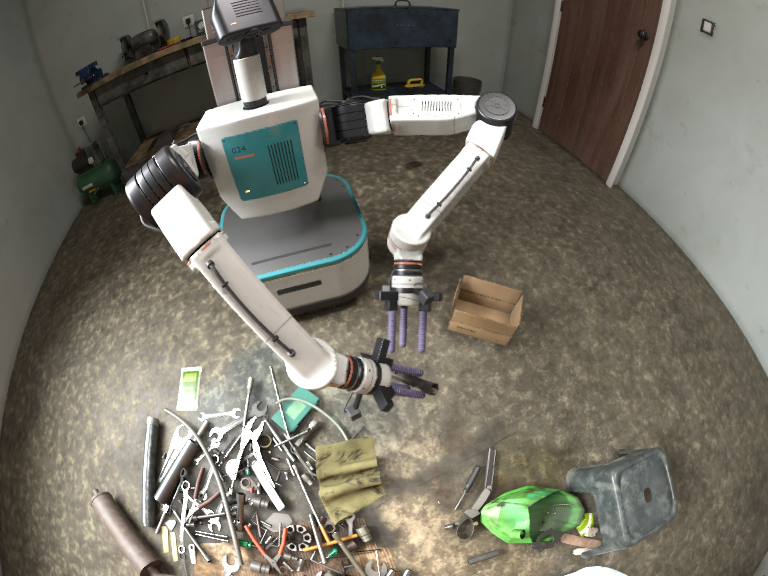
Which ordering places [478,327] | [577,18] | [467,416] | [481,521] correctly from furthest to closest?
[577,18] → [478,327] → [467,416] → [481,521]

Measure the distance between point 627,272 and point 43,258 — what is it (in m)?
3.443

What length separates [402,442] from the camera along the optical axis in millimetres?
817

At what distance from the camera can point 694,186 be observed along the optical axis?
1.104 meters

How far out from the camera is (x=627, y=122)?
1.339m

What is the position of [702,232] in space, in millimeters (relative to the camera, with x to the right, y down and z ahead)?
(1778, -310, 1129)

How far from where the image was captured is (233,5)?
42.2 cm

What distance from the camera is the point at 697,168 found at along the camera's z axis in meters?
1.047

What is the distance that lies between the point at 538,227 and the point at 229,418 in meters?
1.484

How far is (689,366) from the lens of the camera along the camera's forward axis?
0.871 meters

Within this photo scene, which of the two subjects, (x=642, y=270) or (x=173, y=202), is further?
(x=642, y=270)

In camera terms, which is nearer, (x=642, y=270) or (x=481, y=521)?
(x=481, y=521)

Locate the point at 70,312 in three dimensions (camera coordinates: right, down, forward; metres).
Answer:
(-1.640, 0.128, 1.093)

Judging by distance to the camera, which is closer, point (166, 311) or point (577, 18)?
point (166, 311)

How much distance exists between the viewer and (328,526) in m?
0.663

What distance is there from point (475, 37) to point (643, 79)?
59.75 inches

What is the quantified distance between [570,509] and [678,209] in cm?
172.6

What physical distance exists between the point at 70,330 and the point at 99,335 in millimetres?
277

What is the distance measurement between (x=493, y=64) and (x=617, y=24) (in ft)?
4.534

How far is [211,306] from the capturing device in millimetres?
1117

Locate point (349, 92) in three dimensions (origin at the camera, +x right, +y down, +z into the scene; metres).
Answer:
(-0.253, -1.434, 2.033)

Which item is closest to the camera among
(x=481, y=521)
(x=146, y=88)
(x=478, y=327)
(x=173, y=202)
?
(x=173, y=202)

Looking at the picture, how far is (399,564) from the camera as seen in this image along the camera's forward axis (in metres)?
0.598
